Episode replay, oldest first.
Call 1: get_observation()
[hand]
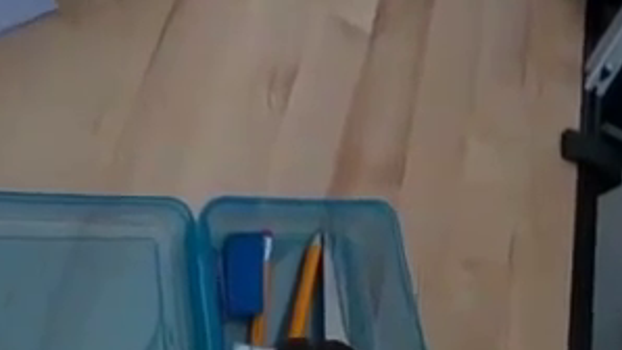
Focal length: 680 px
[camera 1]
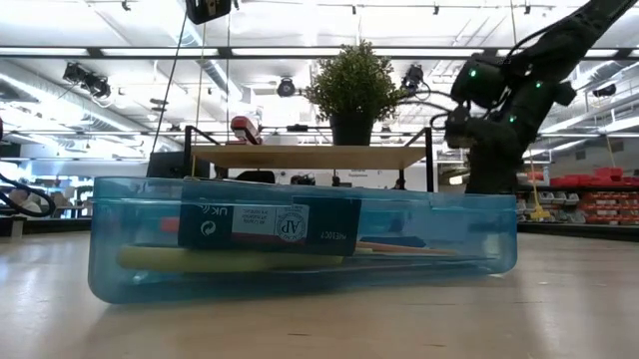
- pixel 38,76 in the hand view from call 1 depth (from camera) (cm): 38
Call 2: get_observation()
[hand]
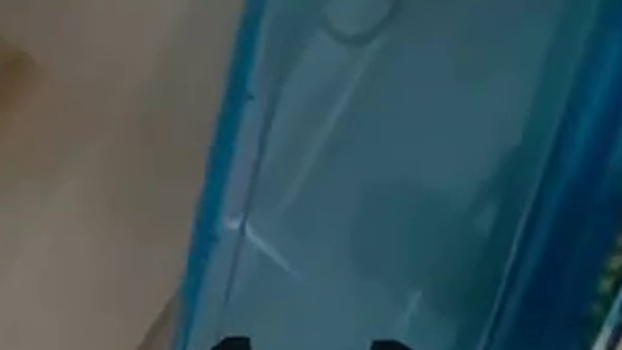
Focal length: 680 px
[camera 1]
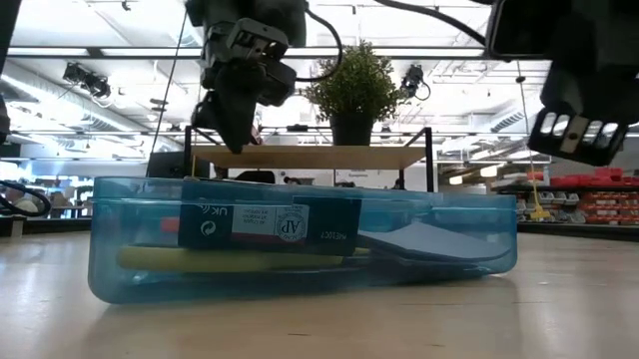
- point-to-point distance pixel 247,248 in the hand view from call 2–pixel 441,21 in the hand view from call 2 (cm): 9
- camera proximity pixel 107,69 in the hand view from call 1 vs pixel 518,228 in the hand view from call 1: pixel 107,69 in the hand view from call 1
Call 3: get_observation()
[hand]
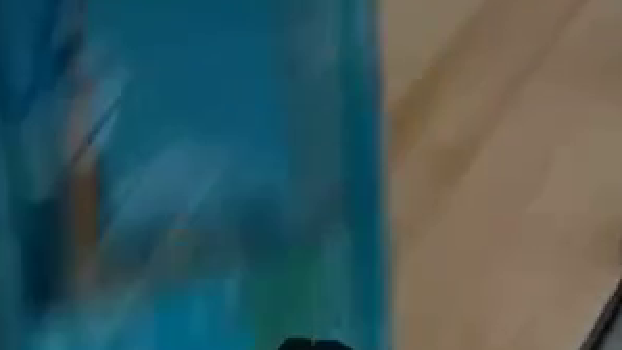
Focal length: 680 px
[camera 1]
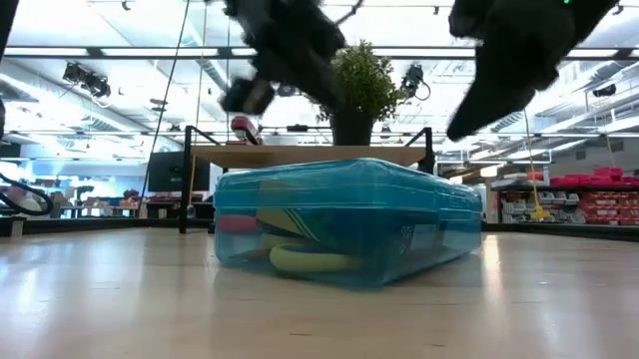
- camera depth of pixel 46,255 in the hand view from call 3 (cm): 15
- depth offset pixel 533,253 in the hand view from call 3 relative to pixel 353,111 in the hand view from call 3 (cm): 13
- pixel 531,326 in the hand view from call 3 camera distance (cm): 35
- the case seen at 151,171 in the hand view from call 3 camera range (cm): 17
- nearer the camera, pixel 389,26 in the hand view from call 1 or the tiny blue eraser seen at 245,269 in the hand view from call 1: tiny blue eraser seen at 245,269 in the hand view from call 1
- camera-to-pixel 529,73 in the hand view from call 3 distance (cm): 33
